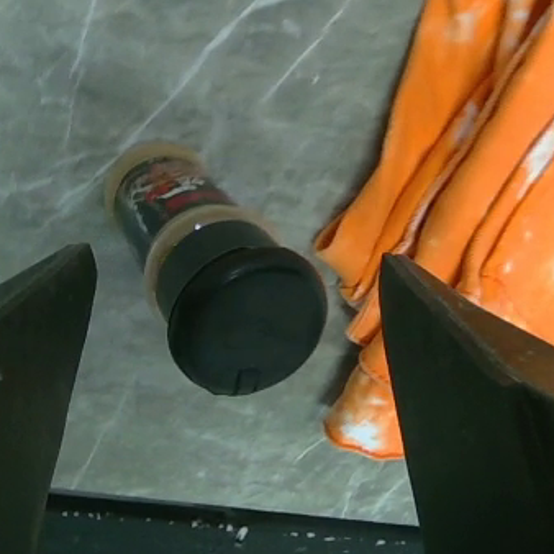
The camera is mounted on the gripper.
Question: Robot, how far are your fingertips from the black cap located at <231, 312>, in cm? No need to be exact.
Answer: 1 cm

